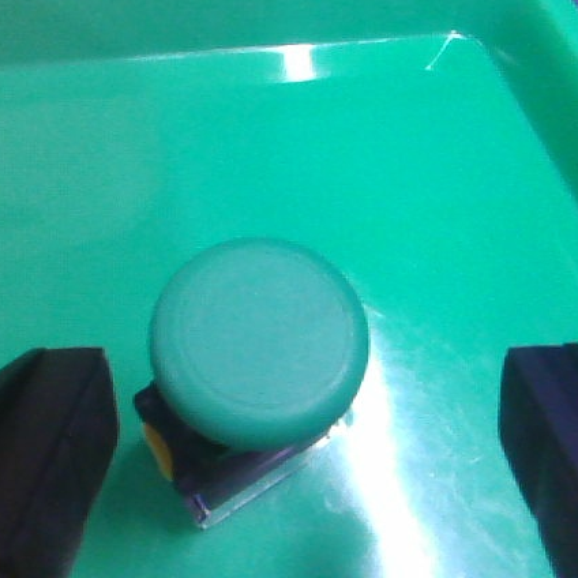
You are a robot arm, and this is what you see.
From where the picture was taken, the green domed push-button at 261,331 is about 11.5 centimetres away.
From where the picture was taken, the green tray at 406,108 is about 25.5 centimetres away.
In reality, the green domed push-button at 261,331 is 3.7 centimetres wide.
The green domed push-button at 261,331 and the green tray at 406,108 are 16.0 centimetres apart.
